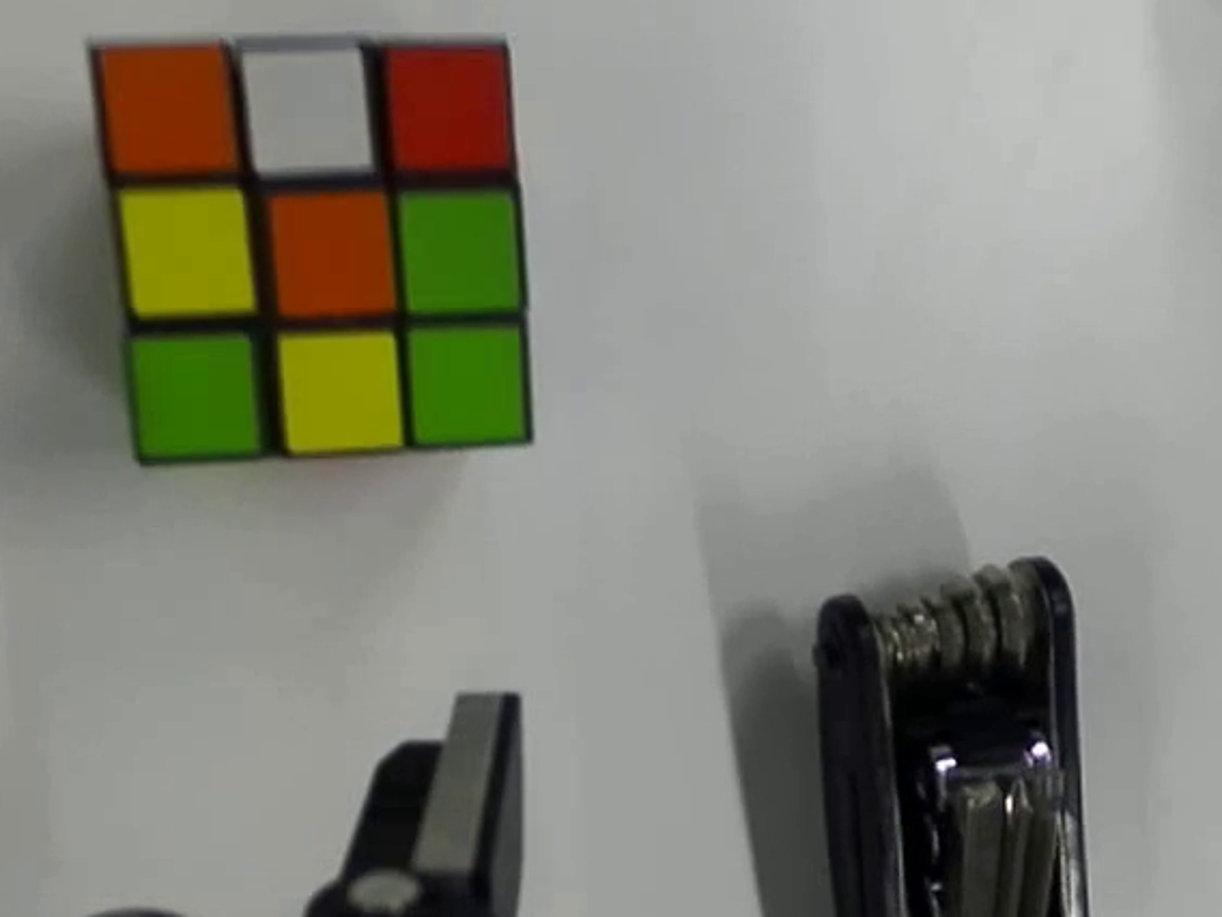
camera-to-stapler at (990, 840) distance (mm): 248
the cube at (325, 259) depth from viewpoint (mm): 193
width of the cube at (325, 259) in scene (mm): 52
